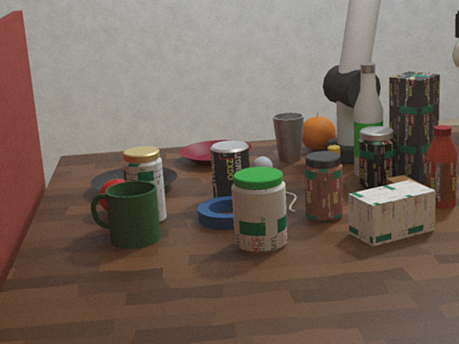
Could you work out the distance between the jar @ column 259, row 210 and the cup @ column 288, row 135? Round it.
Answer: Around 0.5 m, point to point.
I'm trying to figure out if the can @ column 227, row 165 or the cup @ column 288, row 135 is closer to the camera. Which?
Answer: The can, by the look of it.
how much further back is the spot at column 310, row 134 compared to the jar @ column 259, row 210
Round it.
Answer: Roughly 0.5 m.
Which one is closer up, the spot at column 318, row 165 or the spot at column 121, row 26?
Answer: the spot at column 318, row 165
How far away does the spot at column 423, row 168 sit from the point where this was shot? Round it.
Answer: Its depth is about 1.6 m.
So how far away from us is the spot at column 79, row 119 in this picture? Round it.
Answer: 3.7 m, roughly.
